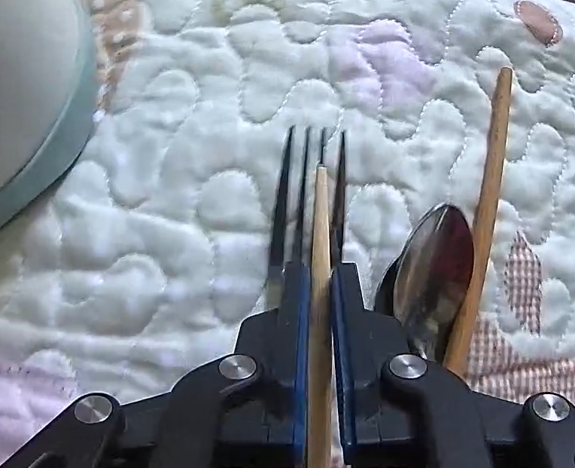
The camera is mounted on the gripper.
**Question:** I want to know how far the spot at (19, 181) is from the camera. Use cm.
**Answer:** It's 12.1 cm away.

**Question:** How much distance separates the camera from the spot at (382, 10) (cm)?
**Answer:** The depth is 15.9 cm.

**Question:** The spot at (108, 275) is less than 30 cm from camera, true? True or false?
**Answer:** true

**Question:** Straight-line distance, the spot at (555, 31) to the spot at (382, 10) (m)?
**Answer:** Around 0.085 m, point to point.

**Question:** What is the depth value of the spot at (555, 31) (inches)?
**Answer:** Roughly 6.6 in.

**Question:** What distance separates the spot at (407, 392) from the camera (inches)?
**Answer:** The spot at (407, 392) sits about 3.0 in away.

